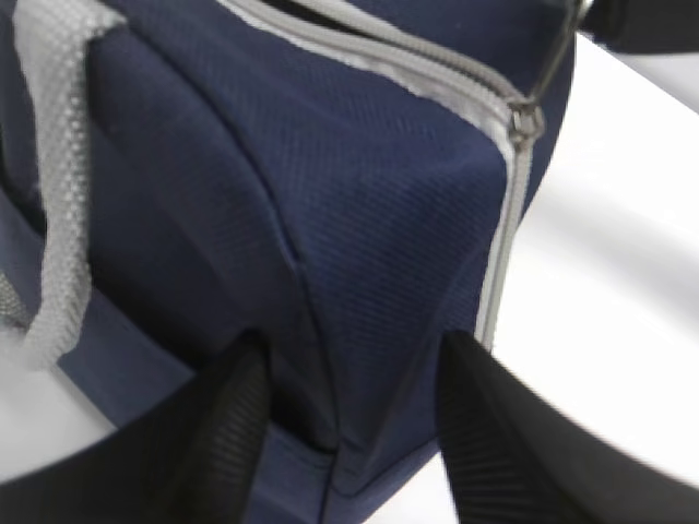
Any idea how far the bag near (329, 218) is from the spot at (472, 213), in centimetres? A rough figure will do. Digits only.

3

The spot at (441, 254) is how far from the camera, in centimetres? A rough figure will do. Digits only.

10

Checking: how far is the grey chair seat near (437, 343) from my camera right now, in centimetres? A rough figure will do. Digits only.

Not in this picture

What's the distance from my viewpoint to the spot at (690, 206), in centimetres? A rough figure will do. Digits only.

43

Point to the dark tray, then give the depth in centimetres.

No dark tray visible

